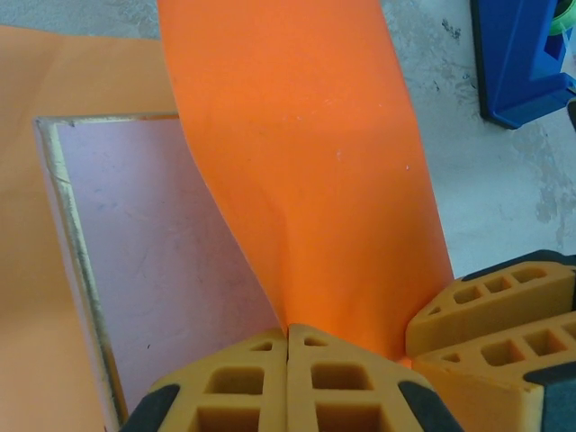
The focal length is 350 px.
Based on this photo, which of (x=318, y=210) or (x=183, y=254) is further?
(x=318, y=210)

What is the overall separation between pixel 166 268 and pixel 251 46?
78 millimetres

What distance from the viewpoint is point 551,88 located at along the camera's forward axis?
0.976ft

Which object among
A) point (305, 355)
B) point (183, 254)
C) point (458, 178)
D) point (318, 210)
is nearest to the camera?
point (305, 355)

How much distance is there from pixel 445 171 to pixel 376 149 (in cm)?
18.2

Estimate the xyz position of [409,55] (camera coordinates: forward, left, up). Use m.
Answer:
(0.289, -0.104, 0.131)

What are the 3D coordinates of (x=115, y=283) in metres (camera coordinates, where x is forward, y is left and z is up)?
(0.087, 0.042, -0.017)

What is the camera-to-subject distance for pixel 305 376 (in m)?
0.07

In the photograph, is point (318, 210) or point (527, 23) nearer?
point (318, 210)

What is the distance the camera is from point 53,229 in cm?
13.9

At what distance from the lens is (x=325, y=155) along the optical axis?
12.9 centimetres

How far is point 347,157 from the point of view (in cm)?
13.4

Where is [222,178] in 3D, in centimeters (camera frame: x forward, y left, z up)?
(10.5, 1.8, 1.0)

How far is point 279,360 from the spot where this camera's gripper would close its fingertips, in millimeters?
22

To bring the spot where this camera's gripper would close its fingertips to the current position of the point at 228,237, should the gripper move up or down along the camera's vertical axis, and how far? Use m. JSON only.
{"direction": "up", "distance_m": 0.027}

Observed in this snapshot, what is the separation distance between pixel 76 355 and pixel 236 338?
8.0 cm

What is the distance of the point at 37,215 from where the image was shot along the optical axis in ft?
0.45

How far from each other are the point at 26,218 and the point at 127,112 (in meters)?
0.06

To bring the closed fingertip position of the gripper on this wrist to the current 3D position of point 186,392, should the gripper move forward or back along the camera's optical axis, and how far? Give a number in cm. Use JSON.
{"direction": "back", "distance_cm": 3.2}

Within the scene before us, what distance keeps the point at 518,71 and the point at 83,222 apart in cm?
37.4

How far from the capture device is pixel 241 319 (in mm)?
105

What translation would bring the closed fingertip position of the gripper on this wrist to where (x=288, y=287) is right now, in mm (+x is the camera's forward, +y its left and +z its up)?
(17, 0, 11)

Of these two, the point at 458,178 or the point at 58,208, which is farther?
the point at 458,178

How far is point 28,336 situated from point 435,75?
33.3 centimetres

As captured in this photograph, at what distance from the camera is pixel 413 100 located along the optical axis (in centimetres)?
28.3

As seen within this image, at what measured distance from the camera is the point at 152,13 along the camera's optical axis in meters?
0.17

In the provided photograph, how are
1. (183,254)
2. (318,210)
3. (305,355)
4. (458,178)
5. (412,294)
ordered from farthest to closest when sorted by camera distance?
(458,178) → (412,294) → (318,210) → (183,254) → (305,355)
